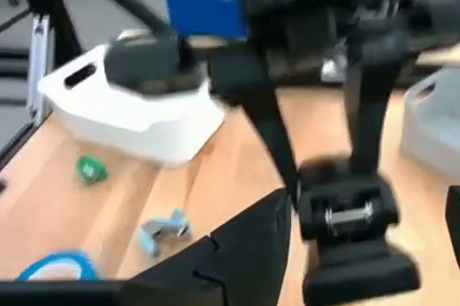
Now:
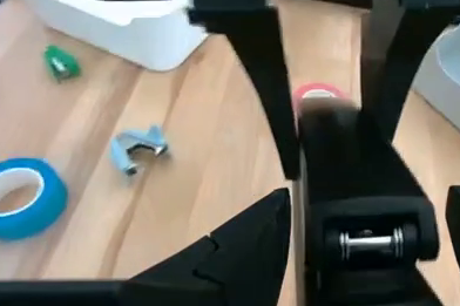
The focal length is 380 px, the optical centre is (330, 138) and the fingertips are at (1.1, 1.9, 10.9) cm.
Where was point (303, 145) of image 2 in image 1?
[300, 177]
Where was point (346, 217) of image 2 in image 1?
[328, 197]
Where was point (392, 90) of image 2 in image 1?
[364, 129]
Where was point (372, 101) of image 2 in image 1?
[357, 142]
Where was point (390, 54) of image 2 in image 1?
[360, 101]
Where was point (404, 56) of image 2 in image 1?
[370, 101]
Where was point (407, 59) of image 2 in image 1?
[372, 101]
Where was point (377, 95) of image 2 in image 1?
[358, 135]
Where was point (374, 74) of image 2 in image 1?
[354, 121]
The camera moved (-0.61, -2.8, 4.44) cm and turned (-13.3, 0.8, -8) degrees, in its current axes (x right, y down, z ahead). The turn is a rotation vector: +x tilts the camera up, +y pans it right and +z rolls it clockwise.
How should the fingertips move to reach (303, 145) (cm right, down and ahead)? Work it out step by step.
Match in image 1: (300, 177)
Lens distortion: small
Corrected for the turn = (300, 177) rotated by (13.3, -0.8, 8) degrees = (296, 84)
Parallax in y = 84 - 145 = -61 px
Pixels from centre = 84 - 138 = -54 px
Depth = (focal length × move down - pixels from centre × move ahead) / parallax = (380 × (-2.8) - (-54) × 4.44) / (-61) = (-1064 - (-239.76)) / (-61) = -824.24 / (-61) = 13.5 cm
Right of the camera = (x - centre x) × depth / focal length = (303 - 330) × 13.5 / 380 = -1.0 cm
Down from the camera = (y - centre y) × depth / focal length = (145 - 138) × 13.5 / 380 = 0.2 cm
From the fingertips = (right, down, depth) - fingertips = (-1.0, 0.2, 13.5) - (1.1, 1.9, 10.9) = (-2.1, -1.7, 2.6) cm
Between the fingers? no
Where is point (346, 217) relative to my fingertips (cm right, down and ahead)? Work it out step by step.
Match in image 1: (328, 197)
Lens distortion: small
Corrected for the turn = (328, 197) rotated by (13.3, -0.8, 8) degrees = (321, 107)
Parallax in y = 107 - 217 = -110 px
Pixels from centre = 107 - 138 = -31 px
Depth = (focal length × move down - pixels from centre × move ahead) / parallax = (380 × (-2.8) - (-31) × 4.44) / (-110) = (-1064 - (-137.64)) / (-110) = -926.36 / (-110) = 8.4 cm
Right of the camera = (x - centre x) × depth / focal length = (346 - 330) × 8.4 / 380 = 0.4 cm
Down from the camera = (y - centre y) × depth / focal length = (217 - 138) × 8.4 / 380 = 1.7 cm
From the fingertips = (right, down, depth) - fingertips = (0.4, 1.7, 8.4) - (1.1, 1.9, 10.9) = (-0.7, -0.2, -2.5) cm
Between the fingers? yes
